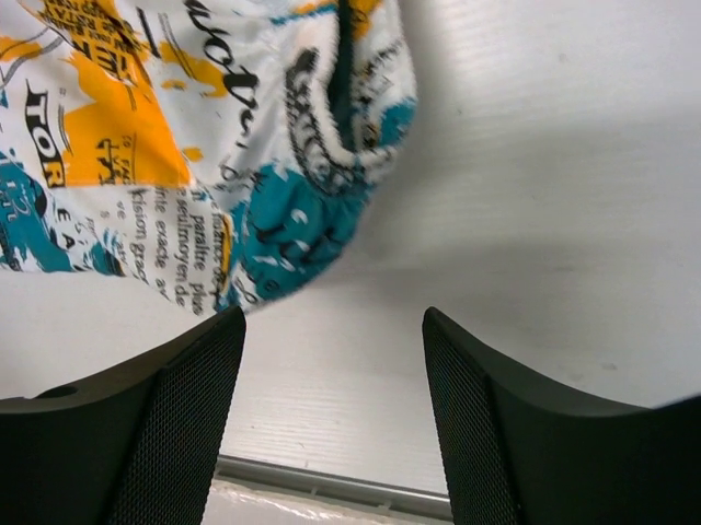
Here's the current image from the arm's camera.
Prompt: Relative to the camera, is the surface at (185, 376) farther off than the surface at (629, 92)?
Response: no

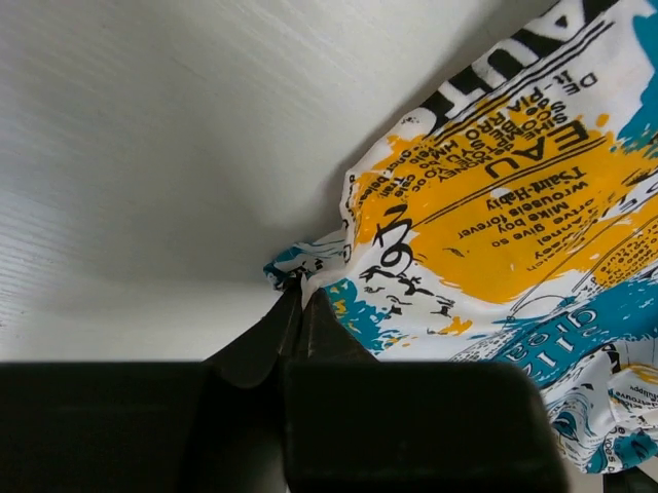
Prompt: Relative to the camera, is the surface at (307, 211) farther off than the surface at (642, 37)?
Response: yes

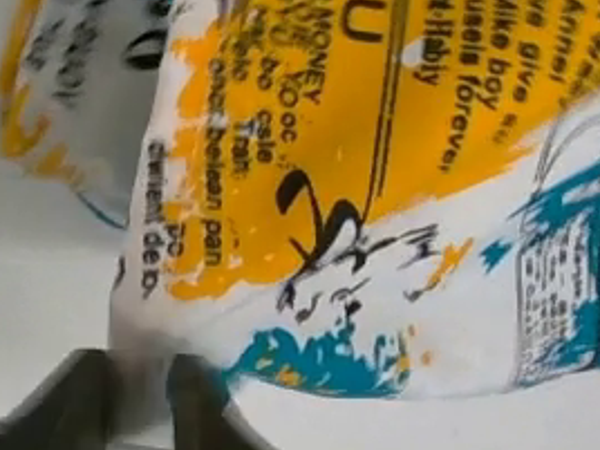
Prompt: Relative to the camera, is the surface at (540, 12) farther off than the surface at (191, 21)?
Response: yes

